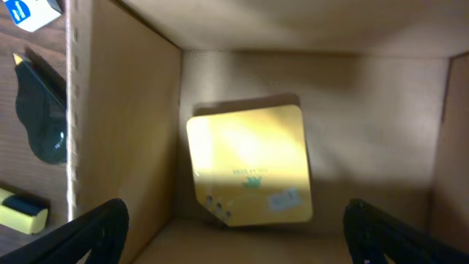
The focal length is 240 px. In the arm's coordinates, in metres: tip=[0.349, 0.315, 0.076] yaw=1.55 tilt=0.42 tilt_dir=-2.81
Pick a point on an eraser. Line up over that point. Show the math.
Eraser: at (33, 13)
Spot straight below the gripper: (248, 178)
Error right in the picture ≈ -0.163 m
Error up in the picture ≈ 0.120 m
Picture right, in the arm's axes = (cos(yaw), sin(yaw)) = (cos(1.55), sin(1.55)) = (0.021, 1.000)
Picture up, in the arm's axes = (-sin(yaw), cos(yaw)) = (-1.000, 0.021)
Move = error right × picture right + error up × picture up = -0.163 × (0.021, 1.000) + 0.120 × (-1.000, 0.021) = (-0.123, -0.160) m
Goal = tip + move = (0.349, 0.315) + (-0.123, -0.160) = (0.226, 0.155) m
Distance to move = √((-0.123)² + (-0.160)²) = 0.202 m
Already lined up (within 0.02 m)? 0.202 ≥ 0.02, so no
